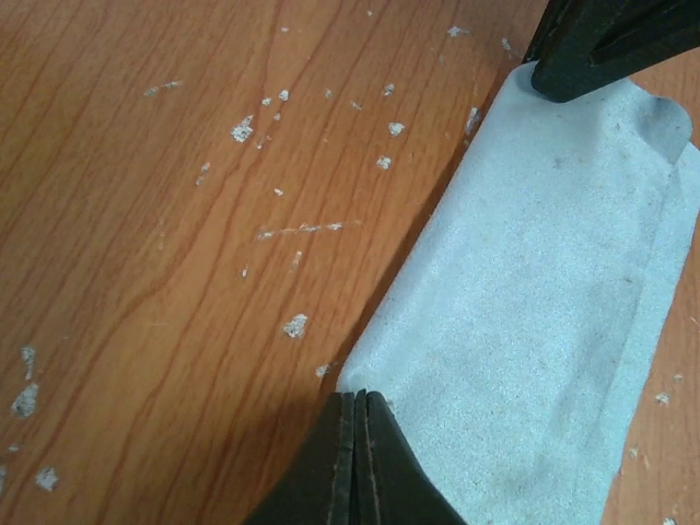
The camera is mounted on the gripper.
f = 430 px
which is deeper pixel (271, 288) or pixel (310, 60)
Pixel (310, 60), I'd say.

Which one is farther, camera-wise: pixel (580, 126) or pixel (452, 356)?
Pixel (580, 126) is farther.

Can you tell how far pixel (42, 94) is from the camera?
Its depth is about 11.2 cm.

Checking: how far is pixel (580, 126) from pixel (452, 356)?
The distance is about 8.5 cm.

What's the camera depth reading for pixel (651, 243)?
Looks like 12.3 cm.

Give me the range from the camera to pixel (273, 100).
Approximately 12.2 cm.

